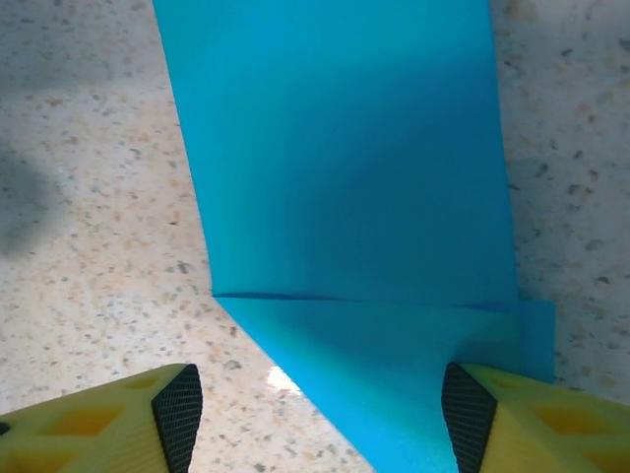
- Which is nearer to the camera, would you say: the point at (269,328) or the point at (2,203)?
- The point at (269,328)
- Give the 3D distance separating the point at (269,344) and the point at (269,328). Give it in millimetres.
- 6mm
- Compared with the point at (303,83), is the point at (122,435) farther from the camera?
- No
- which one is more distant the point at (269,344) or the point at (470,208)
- The point at (269,344)
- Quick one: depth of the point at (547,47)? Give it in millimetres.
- 87mm
